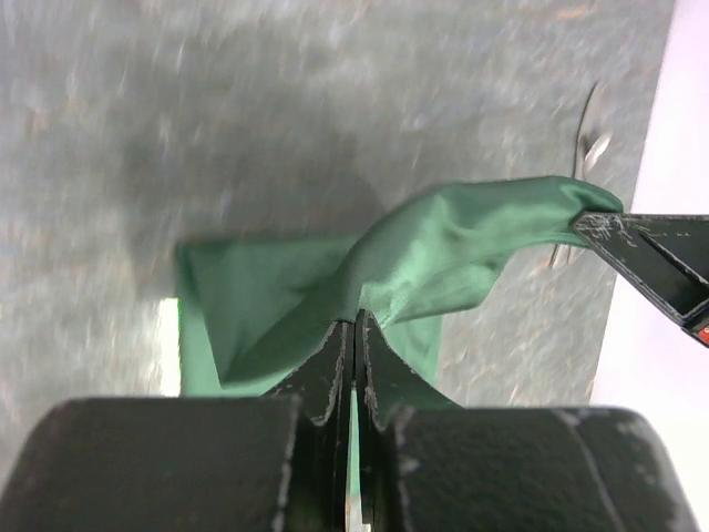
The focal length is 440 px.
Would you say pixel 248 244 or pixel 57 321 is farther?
pixel 248 244

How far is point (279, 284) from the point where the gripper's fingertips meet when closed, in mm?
150

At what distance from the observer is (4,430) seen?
0.223 m

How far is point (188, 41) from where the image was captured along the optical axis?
9.29 inches

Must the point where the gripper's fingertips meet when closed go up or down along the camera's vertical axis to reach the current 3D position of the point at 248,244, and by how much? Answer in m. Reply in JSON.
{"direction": "up", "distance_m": 0.034}

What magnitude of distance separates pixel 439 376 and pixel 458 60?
0.296 meters

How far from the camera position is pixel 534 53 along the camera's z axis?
0.423 m

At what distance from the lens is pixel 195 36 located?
0.778ft

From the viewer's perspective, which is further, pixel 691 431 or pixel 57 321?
pixel 691 431

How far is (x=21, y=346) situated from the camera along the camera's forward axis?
21.9 centimetres

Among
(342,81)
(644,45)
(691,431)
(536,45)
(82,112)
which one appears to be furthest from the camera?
(691,431)

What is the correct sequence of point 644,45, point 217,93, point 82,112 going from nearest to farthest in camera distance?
point 82,112 < point 217,93 < point 644,45

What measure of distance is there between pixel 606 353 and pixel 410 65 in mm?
599

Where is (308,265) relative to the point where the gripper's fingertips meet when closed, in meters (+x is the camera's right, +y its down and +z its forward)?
(-0.035, -0.020, 0.153)

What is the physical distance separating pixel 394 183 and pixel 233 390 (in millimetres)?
196

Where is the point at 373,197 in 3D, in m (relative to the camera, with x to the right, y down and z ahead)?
(0.010, -0.054, 0.339)

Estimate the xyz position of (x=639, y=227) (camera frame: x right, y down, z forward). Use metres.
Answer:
(0.165, -0.024, 0.254)

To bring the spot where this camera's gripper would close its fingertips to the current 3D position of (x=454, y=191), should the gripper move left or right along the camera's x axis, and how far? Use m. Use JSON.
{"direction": "right", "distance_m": 0.051}

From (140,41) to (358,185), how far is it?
0.537 ft

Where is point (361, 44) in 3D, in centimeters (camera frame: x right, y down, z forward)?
(0.1, -15.6, 30.3)

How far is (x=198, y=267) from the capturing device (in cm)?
26.3

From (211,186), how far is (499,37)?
296mm

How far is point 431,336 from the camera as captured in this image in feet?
1.347

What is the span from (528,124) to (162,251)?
37.2cm

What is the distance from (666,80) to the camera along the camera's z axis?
24.59 inches

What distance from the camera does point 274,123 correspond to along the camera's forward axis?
0.906ft
